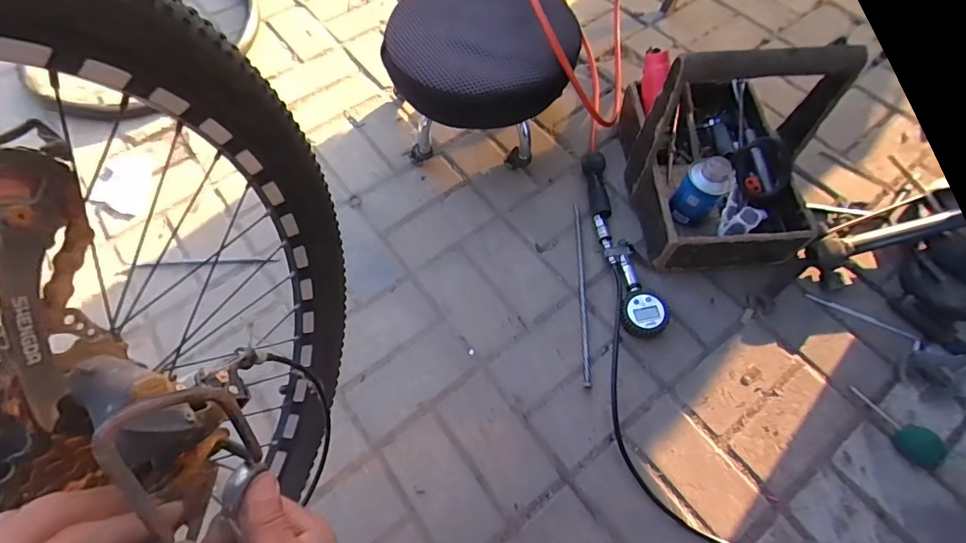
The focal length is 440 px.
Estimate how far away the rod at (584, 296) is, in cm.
74.7
